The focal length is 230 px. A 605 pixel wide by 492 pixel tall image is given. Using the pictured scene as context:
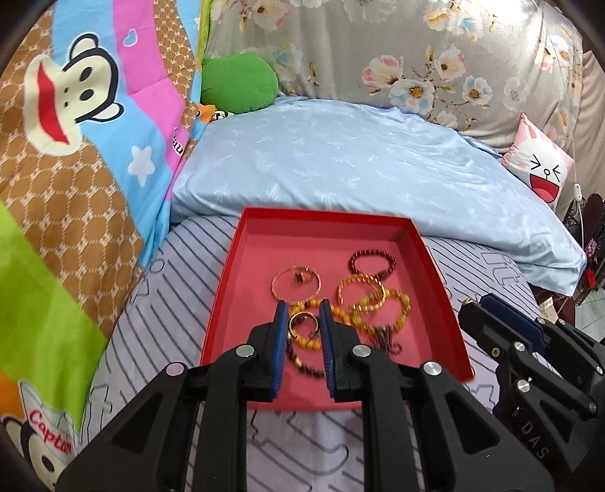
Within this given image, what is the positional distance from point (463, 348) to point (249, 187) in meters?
0.37

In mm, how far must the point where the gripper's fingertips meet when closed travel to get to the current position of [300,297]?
141

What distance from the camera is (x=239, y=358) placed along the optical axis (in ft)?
0.23

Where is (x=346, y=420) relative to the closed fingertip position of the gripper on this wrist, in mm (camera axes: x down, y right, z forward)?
(127, 41, 39)

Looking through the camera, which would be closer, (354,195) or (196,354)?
(196,354)

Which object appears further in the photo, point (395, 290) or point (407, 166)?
point (407, 166)

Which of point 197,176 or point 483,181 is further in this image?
point 483,181

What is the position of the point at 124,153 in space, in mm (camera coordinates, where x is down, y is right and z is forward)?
(-129, -248, 235)

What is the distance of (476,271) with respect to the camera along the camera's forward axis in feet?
1.02

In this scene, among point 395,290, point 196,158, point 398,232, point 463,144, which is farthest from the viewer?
point 463,144

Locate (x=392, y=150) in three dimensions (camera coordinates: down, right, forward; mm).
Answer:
(-257, 243, 557)

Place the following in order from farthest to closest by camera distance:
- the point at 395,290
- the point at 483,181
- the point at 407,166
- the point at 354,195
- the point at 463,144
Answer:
the point at 463,144, the point at 483,181, the point at 407,166, the point at 354,195, the point at 395,290

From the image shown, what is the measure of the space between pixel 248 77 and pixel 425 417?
99.8 centimetres

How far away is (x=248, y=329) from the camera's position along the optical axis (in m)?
0.23

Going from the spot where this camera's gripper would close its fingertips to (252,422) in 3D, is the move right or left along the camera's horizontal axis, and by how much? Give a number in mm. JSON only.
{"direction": "left", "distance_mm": 45}

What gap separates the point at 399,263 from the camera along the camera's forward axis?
12.47 inches

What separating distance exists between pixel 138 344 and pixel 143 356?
0.058ft

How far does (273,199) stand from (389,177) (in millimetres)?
249

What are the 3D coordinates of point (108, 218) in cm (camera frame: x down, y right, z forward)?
(-3.3, -23.7, 21.1)

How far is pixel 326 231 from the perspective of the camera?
335 millimetres

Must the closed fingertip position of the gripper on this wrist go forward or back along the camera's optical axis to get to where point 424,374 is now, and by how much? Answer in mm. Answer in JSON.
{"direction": "back", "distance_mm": 69}

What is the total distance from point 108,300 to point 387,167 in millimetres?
558

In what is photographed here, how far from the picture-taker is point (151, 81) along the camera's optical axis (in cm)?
28.9

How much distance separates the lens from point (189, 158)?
0.44m

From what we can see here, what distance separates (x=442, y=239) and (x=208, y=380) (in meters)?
0.41

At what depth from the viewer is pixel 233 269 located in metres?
0.26

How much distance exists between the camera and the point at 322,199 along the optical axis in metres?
0.36
